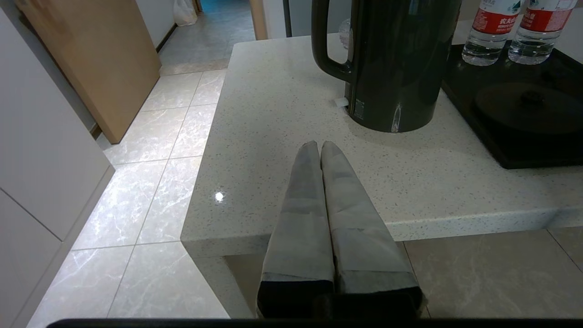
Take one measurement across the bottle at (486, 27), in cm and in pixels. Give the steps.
True size ≈ 6.3 cm
Endpoints: (474, 22), (507, 36)
Size in the image = sqrt((507 - 474)^2 + (36 - 22)^2) = 36 px
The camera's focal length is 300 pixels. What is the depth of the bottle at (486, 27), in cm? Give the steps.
Distance = focal length * true size / size in the image = 300 * 6.3 / 36 = 52.5 cm
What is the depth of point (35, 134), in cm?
124.3
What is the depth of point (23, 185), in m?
1.17
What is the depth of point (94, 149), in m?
1.58
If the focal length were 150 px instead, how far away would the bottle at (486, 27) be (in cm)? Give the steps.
Distance = focal length * true size / size in the image = 150 * 6.3 / 36 = 26.2 cm
